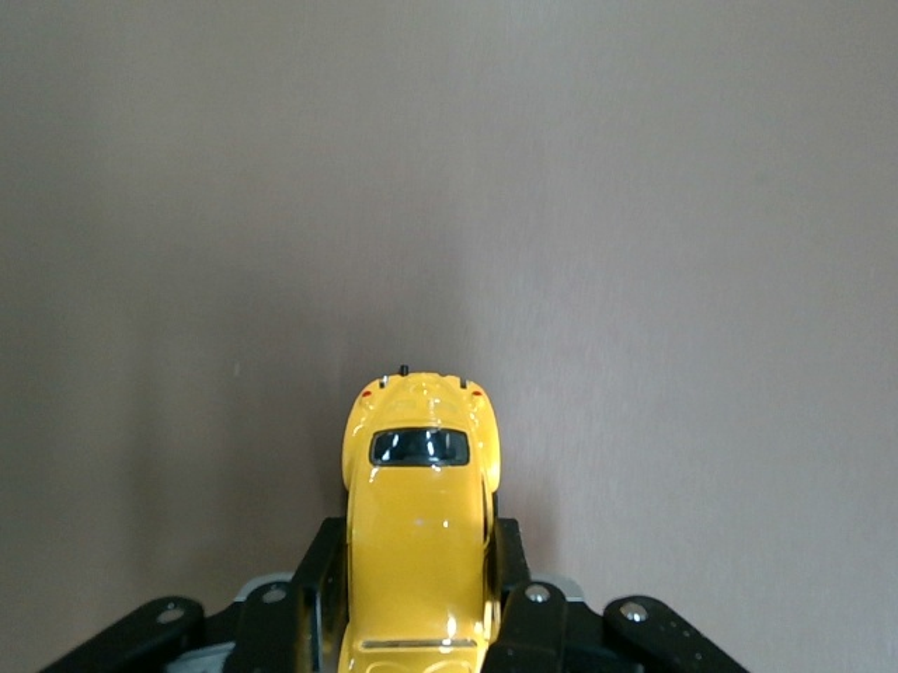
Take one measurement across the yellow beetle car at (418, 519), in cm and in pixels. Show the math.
Real span ~ 3.7 cm
Edges: (349, 519), (493, 521)
Apparent span = sqrt((493 - 349)**2 + (521 - 519)**2) = 144 px
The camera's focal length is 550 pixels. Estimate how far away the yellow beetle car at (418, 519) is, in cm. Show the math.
Depth = focal length * real span / apparent span = 550 * 3.7 / 144 = 14.1 cm
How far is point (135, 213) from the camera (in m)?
0.18
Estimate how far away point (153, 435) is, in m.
0.17
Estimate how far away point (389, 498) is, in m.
0.14
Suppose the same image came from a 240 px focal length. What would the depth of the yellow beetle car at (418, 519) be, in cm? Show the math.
Depth = focal length * real span / apparent span = 240 * 3.7 / 144 = 6.2 cm
